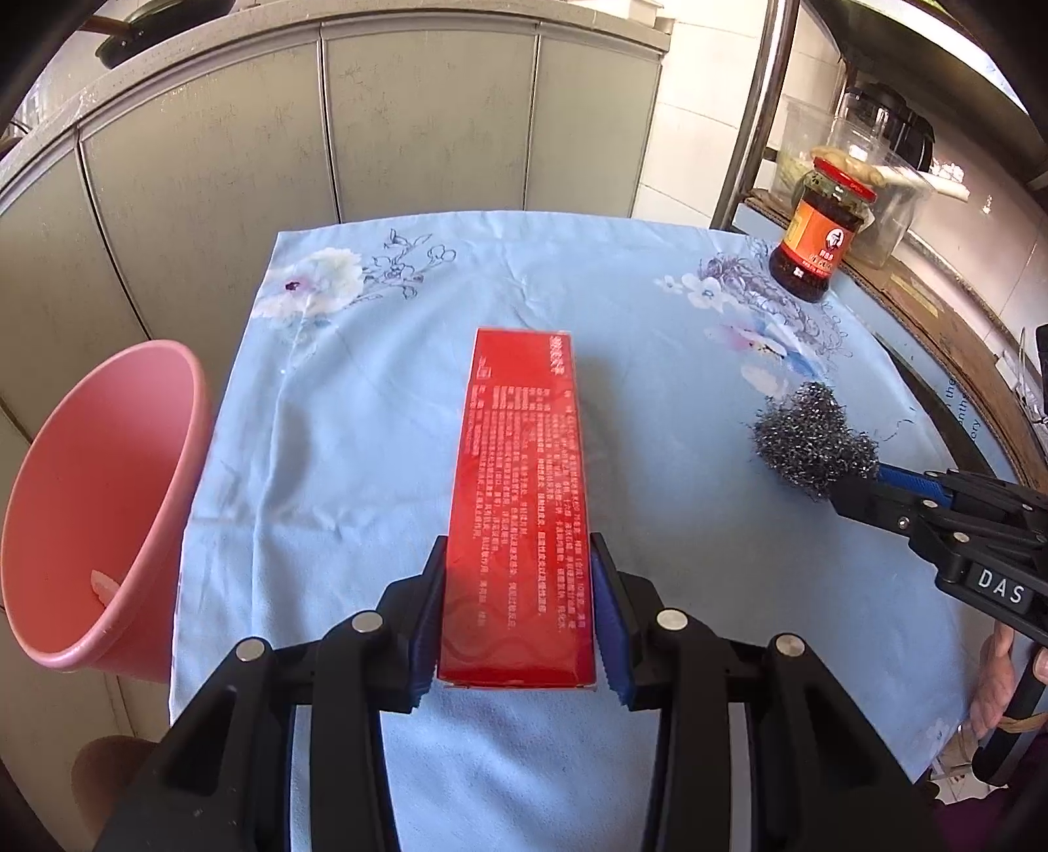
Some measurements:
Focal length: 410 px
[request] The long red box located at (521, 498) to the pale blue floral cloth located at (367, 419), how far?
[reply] 9.2 cm
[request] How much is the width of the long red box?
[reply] 4.0 cm
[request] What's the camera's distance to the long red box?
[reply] 12.0 cm
